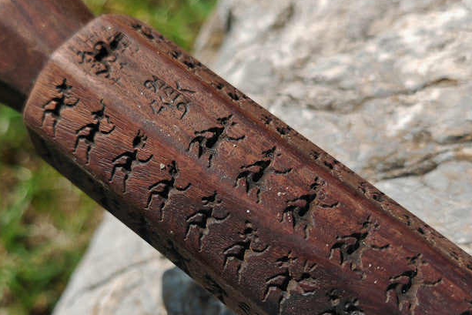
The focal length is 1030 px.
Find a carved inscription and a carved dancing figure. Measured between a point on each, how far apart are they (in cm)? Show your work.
Carved inscription: pixel (105, 57), depth ≈ 23.0 cm
Carved dancing figure: pixel (94, 129), depth ≈ 22.8 cm
Difference across the image ≈ 1.6 cm
Depth difference = 23.0 − 22.8 = 0.2 cm
Total distance = √(difference across the image² + depth difference²) = √(1.6² + 0.2²) = 1.6 cm
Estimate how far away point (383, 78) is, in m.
0.288
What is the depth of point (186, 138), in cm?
22.5
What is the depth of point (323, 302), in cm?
22.1
